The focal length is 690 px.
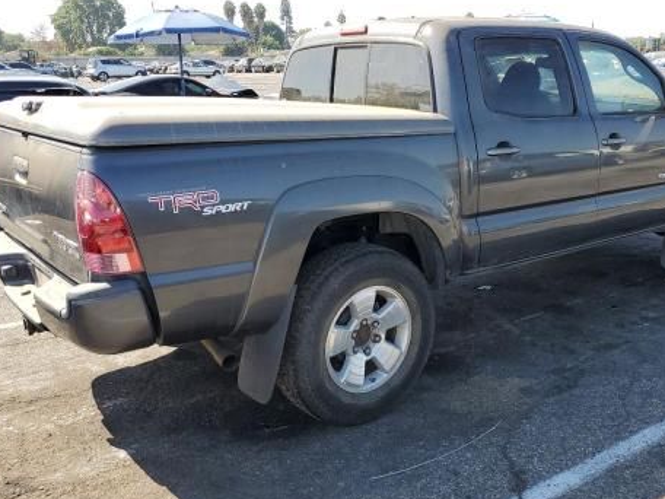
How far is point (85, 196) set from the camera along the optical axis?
2652mm

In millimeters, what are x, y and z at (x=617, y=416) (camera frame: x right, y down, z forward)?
(1425, 835, 3417)

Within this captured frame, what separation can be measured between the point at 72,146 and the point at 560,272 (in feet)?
13.8

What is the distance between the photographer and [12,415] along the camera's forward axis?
3609mm

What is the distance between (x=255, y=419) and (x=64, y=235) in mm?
1291

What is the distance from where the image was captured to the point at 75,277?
296cm

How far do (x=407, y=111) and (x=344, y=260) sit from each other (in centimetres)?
94

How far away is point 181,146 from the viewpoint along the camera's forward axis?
2.74m

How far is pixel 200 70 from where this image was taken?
2029 inches

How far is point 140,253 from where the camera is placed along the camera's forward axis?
8.87ft

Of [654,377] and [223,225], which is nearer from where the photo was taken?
[223,225]

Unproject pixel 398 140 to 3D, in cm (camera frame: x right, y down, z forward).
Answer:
(32, -53, 333)

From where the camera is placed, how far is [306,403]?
326 cm

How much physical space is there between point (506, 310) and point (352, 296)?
6.52 ft

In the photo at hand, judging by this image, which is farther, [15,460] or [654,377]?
[654,377]

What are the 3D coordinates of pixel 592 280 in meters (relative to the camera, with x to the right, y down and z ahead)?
(2.10, 0.25, 5.49)

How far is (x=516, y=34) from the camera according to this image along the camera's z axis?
393 centimetres

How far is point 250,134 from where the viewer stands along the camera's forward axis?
114 inches

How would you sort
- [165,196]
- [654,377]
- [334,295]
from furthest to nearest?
1. [654,377]
2. [334,295]
3. [165,196]

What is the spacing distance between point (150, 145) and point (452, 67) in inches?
67.7

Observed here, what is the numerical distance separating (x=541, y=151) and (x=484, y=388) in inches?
54.6

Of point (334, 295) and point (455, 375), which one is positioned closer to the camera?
point (334, 295)

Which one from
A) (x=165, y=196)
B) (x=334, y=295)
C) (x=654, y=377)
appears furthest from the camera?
(x=654, y=377)
